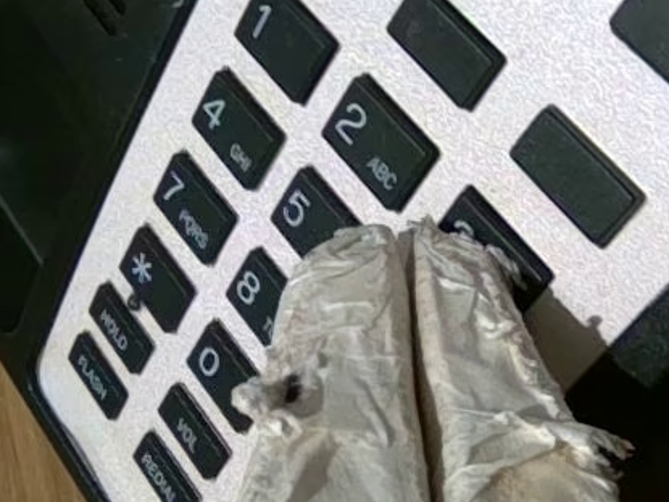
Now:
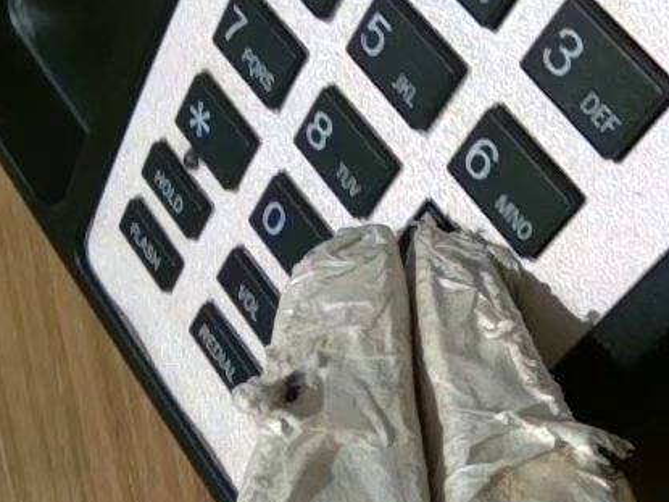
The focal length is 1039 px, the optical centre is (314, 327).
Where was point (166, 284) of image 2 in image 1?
[112, 413]
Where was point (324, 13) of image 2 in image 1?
[251, 185]
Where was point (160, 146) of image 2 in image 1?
[106, 288]
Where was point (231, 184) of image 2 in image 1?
[170, 327]
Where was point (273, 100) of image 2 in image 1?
[206, 256]
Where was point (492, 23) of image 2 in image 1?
[395, 209]
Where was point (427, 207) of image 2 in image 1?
hidden
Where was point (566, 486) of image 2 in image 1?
on the gripper
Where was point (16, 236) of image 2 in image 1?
out of view
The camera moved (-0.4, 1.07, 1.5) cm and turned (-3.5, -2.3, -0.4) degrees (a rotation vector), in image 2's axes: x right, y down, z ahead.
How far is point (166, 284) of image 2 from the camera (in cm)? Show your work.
Match in image 1: (112, 413)
Lens distortion: small
Without the rotation = (112, 413) rotated by (3.5, 2.3, 0.4) degrees = (155, 348)
Parallax in y = 348 - 284 = 64 px
Pixels from centre = 348 - 327 = 21 px
Depth = (focal length · move down - pixels from centre · move ahead) / parallax = (1039 · 1.07 - 21 · 1.5) / 64 = (1111.73 - 31.5) / 64 = 1080.23 / 64 = 16.9 cm
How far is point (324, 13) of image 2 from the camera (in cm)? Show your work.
Match in image 1: (251, 185)
Lens distortion: small
Without the rotation = (251, 185) rotated by (3.5, 2.3, 0.4) degrees = (294, 120)
Parallax in y = 120 - 13 = 107 px
Pixels from centre = 120 - 327 = -207 px
Depth = (focal length · move down - pixels from centre · move ahead) / parallax = (1039 · 1.07 - (-207) · 1.5) / 107 = (1111.73 - (-310.5)) / 107 = 1422.23 / 107 = 13.3 cm
